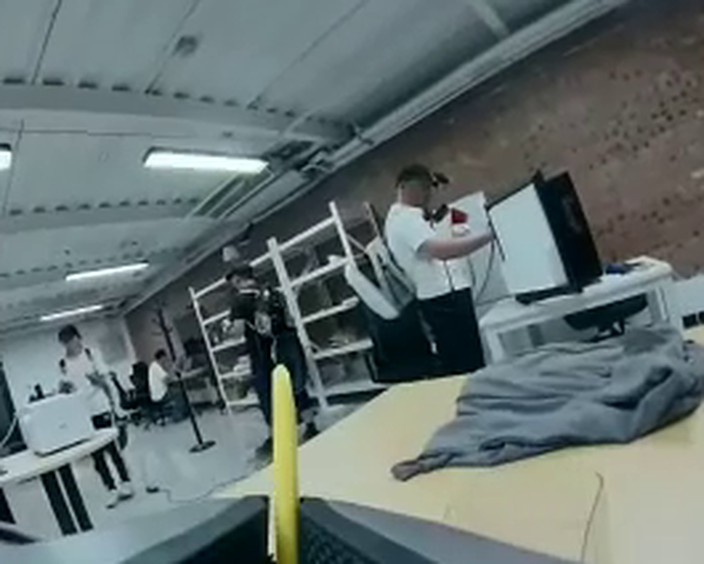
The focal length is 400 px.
* **point <211, 235> rearward offset from point <30, 155>:** 2.42m
* **point <474, 352>–point <211, 235> distance:** 3.96m
* **estimated depth of point <248, 442>:** 3.98m
* **dist point <30, 155> to point <336, 440>:** 3.43m
* **point <474, 352> depth estimate:** 2.12m
* **point <336, 440> camera distance:** 0.80m
* **farthest of point <306, 490> and point <136, 323>:** point <136, 323>
* **point <248, 442> → point <306, 490> length:** 3.80m
